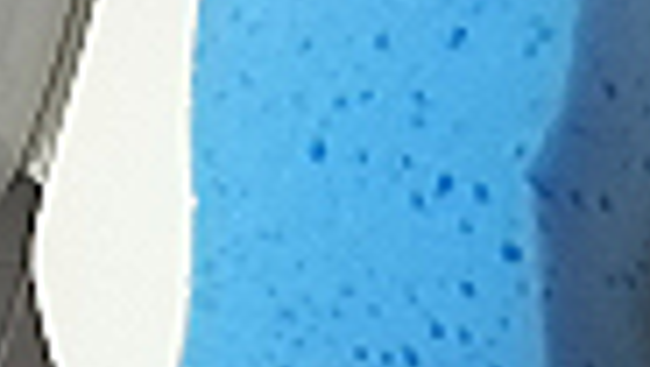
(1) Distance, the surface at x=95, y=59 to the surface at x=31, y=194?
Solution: ~384 millimeters
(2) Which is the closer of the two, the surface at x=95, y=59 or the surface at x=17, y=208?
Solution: The surface at x=95, y=59
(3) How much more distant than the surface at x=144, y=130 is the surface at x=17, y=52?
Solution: ~85 millimeters
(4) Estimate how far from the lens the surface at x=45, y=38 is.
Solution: ~469 millimeters
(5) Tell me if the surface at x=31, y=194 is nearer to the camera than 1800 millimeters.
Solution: Yes
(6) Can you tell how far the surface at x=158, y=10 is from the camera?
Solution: ~380 millimeters
